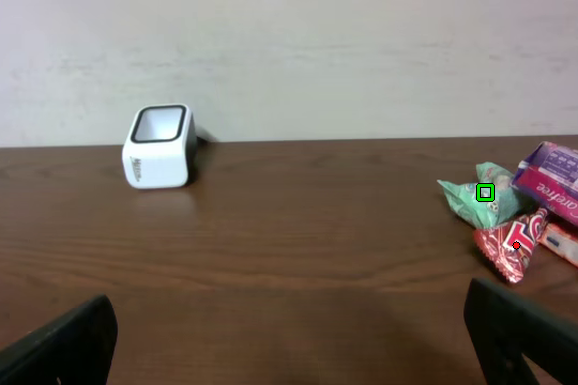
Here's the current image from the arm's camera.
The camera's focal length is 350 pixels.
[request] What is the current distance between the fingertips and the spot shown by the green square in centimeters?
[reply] 35.6 cm
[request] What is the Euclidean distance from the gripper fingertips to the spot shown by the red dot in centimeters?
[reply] 29.9 cm
